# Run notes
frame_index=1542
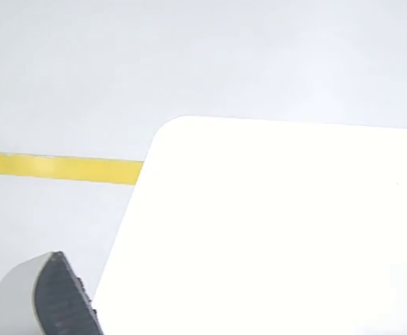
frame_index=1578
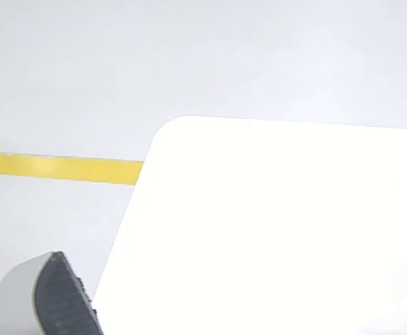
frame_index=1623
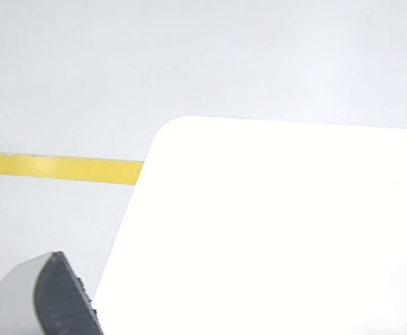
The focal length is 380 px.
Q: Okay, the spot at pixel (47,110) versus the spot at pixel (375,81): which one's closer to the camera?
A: The spot at pixel (375,81)
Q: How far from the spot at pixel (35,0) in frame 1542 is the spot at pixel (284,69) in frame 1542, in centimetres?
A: ~143 centimetres
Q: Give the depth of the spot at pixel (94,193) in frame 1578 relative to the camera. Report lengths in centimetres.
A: ~141 centimetres
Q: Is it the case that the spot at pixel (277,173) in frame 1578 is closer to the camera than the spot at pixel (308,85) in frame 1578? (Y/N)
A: Y
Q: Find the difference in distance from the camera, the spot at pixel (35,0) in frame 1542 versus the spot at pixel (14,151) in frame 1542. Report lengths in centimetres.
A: ~59 centimetres
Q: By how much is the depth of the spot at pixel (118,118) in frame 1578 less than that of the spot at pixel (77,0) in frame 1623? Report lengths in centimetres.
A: 54 centimetres
